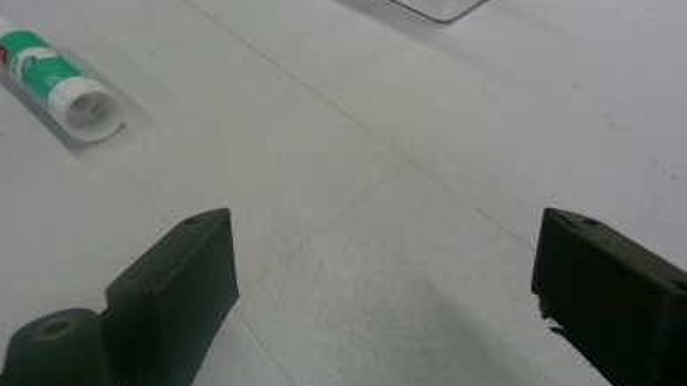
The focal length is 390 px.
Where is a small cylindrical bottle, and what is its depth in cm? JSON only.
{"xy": [81, 105], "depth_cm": 16.9}
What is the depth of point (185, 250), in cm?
7.4
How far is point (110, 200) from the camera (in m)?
0.161
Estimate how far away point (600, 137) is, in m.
0.178
